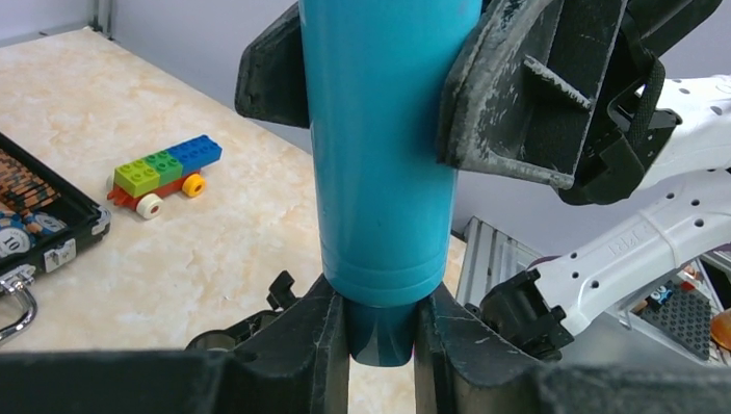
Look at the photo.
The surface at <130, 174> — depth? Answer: I'd estimate 48.4 centimeters.
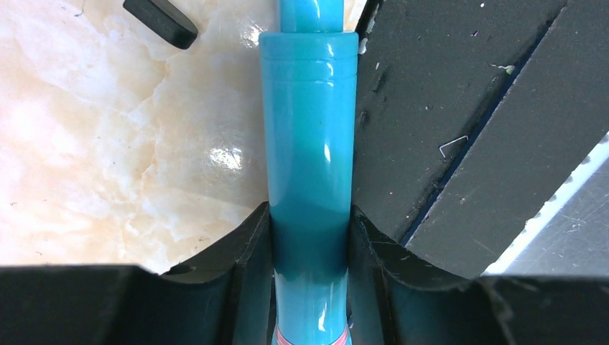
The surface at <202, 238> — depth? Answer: I'd estimate 15.8 centimeters.
